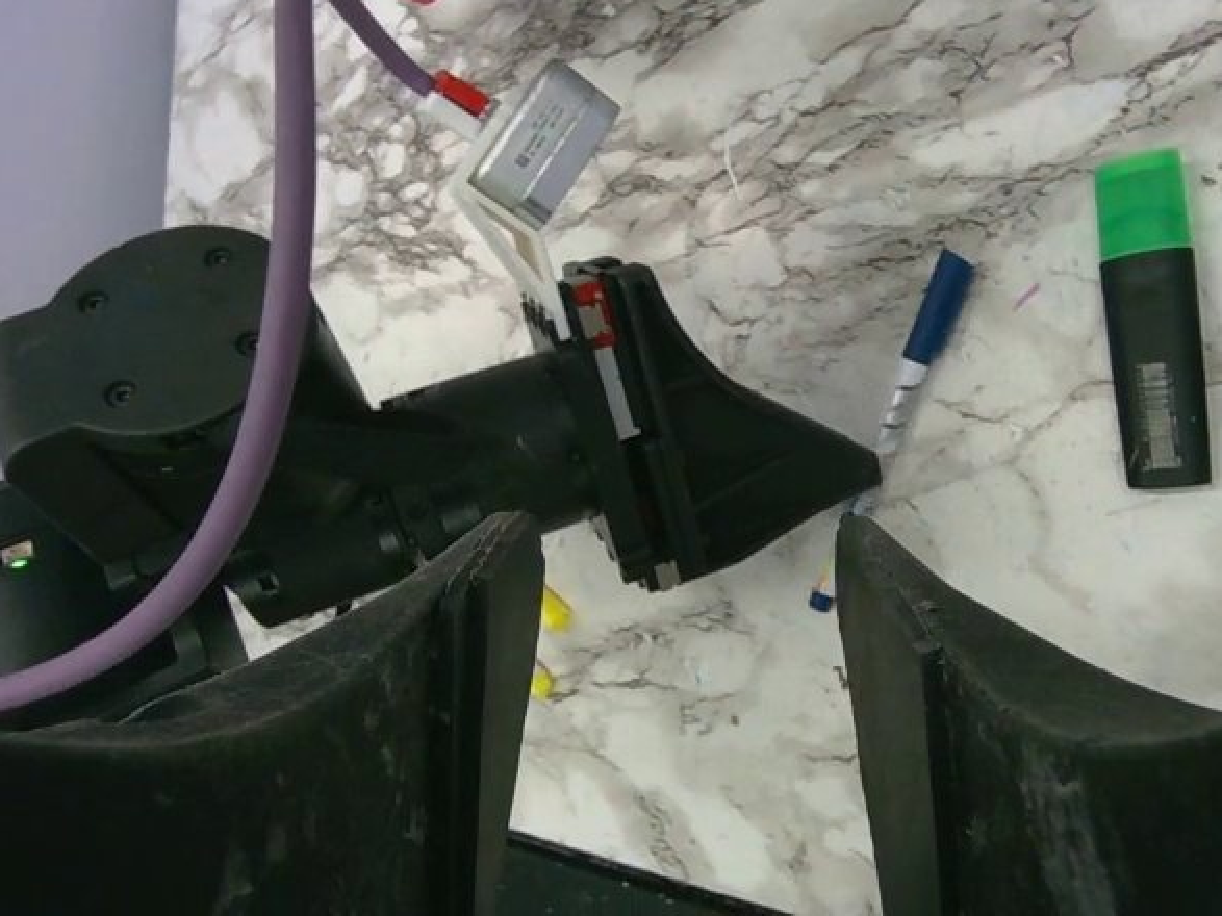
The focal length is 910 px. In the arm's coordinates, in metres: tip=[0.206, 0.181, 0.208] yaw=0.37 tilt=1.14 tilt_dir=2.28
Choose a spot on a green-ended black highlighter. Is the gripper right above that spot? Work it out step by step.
Green-ended black highlighter: at (1158, 344)
Spot straight below the gripper: (1044, 546)
Offset right in the picture ≈ 0.043 m
Offset up in the picture ≈ 0.061 m
Picture right, in the arm's axes = (cos(yaw), sin(yaw)) = (cos(0.37), sin(0.37)) = (0.932, 0.362)
Picture up, in the arm's axes = (-sin(yaw), cos(yaw)) = (-0.362, 0.932)
Move = offset right × picture right + offset up × picture up = 0.043 × (0.932, 0.362) + 0.061 × (-0.362, 0.932) = (0.018, 0.072) m
New position = tip + move = (0.206, 0.181) + (0.018, 0.072) = (0.224, 0.253) m
Length of the move = √(0.018² + 0.072²) = 0.074 m
Lined up (within 0.02 m)? 0.074 ≥ 0.02, so no
